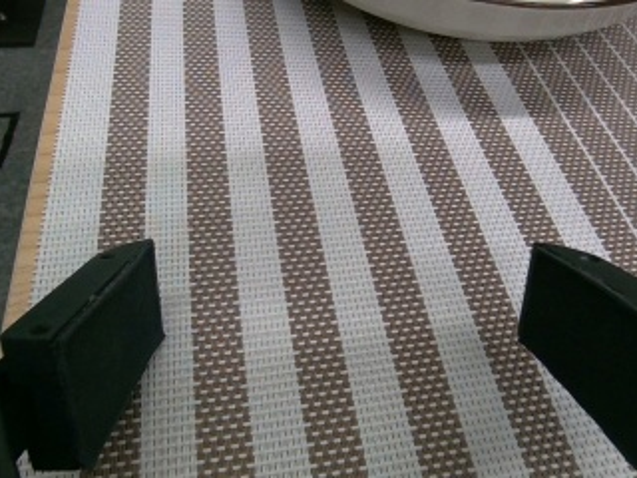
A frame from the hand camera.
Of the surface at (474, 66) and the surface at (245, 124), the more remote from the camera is the surface at (474, 66).
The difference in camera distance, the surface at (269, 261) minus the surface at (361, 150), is -2.2 cm.
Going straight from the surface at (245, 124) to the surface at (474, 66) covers 8.7 cm.
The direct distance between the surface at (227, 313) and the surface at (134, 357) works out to 2.9 cm.
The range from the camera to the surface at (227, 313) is 10.2 cm.
